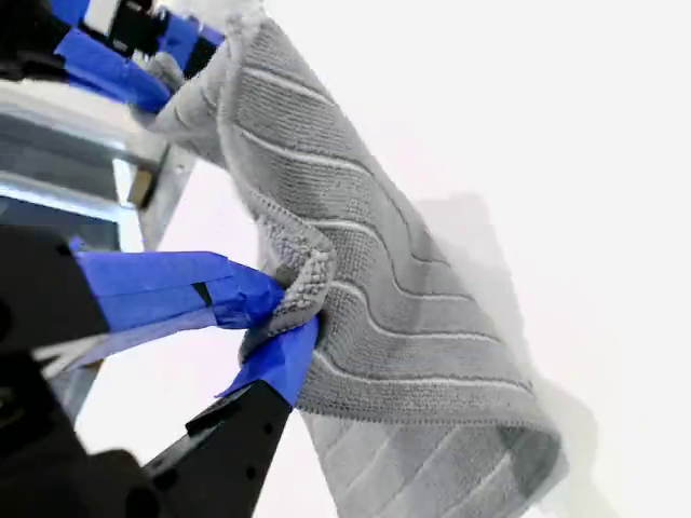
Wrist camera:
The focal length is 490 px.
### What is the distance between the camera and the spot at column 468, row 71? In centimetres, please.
28.1

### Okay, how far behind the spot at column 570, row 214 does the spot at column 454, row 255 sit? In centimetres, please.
4.4

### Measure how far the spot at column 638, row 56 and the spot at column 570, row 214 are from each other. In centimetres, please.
7.0

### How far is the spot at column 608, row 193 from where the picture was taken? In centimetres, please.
20.1

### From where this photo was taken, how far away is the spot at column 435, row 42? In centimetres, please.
31.0

